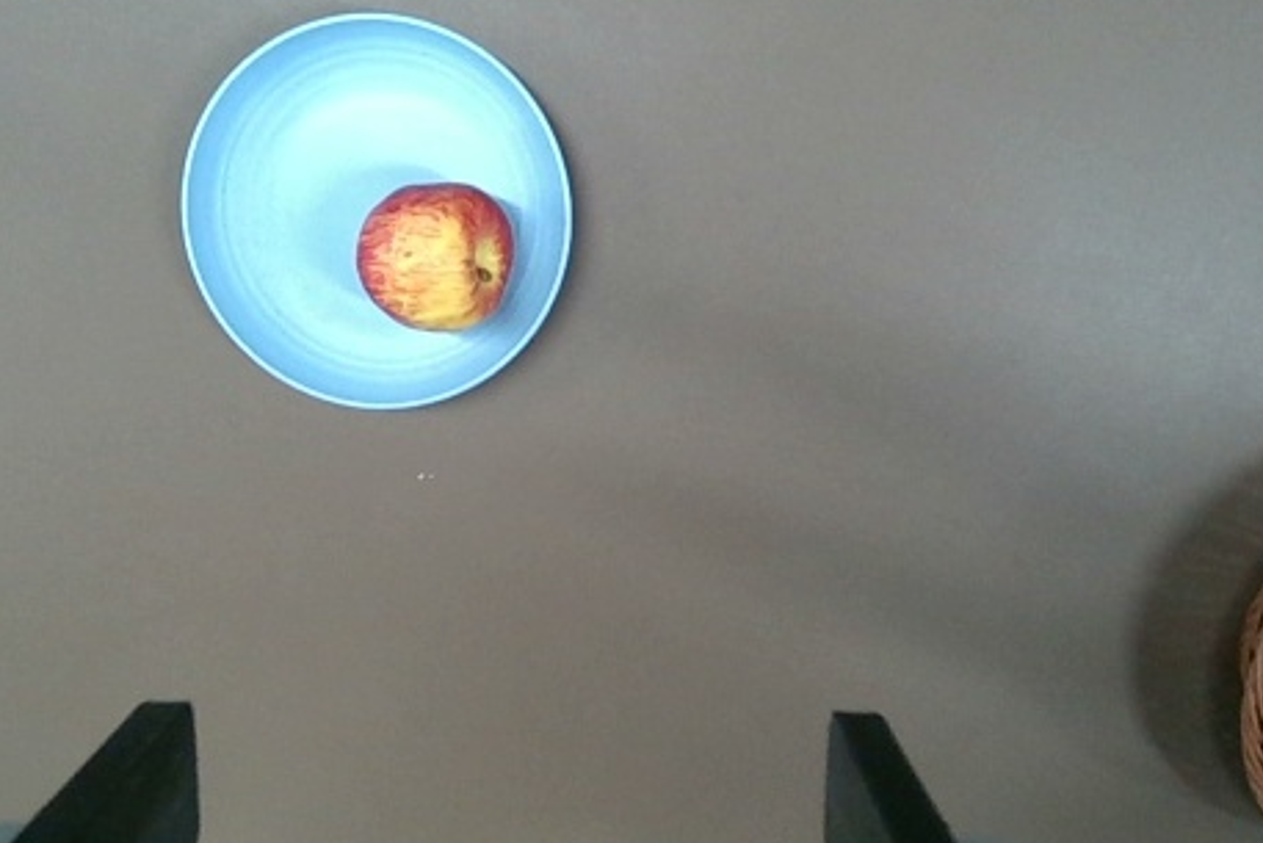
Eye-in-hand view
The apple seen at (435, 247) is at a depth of 495mm.
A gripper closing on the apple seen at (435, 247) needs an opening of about 74mm.
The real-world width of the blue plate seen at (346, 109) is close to 199mm.
